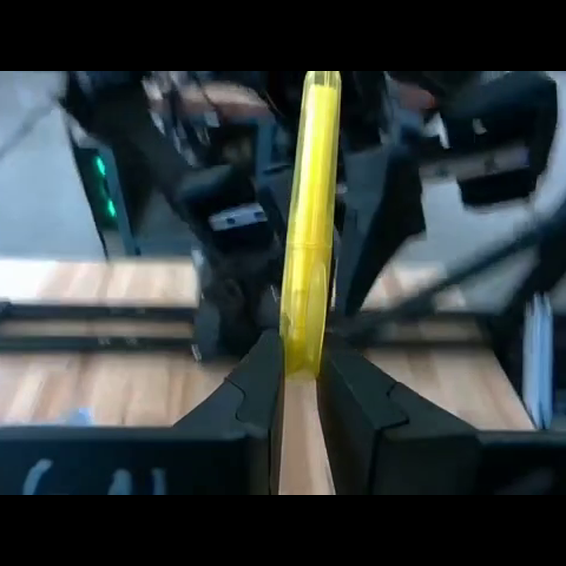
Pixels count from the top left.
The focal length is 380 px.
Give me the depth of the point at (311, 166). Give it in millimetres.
Estimated at 90 millimeters.
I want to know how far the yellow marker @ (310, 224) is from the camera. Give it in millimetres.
Close to 89 millimeters.
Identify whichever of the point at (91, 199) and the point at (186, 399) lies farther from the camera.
The point at (91, 199) is farther.
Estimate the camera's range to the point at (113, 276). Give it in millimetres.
It's about 570 millimeters away.
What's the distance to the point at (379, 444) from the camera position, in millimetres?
The depth is 63 millimeters.
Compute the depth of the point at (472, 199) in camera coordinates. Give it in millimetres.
Close to 198 millimeters.
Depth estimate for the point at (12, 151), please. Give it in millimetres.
Looks like 2286 millimeters.
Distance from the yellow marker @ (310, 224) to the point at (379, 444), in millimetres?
Looks like 49 millimeters.
